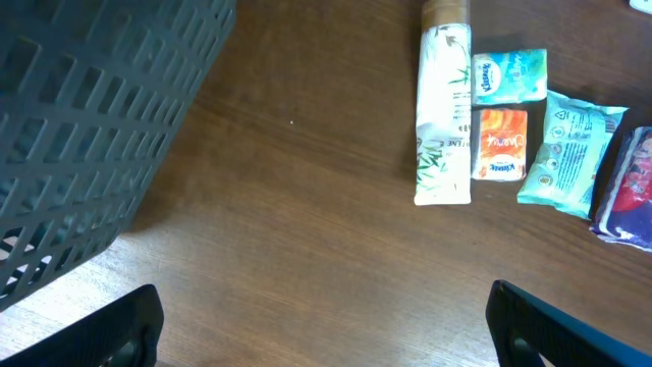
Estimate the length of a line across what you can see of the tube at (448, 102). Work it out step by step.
Actual size ≈ 5.2 cm
Edges: (416, 102), (469, 102)
Apparent size = 469 − 416 = 53 px
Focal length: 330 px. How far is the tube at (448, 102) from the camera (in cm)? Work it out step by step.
Depth = focal length × actual size / apparent size = 330 × 5.2 / 53 = 32.4 cm
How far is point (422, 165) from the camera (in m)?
0.349
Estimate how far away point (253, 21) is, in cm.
37.2
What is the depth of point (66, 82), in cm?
17.5
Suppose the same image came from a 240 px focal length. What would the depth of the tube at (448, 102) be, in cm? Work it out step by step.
Depth = focal length × actual size / apparent size = 240 × 5.2 / 53 = 23.5 cm
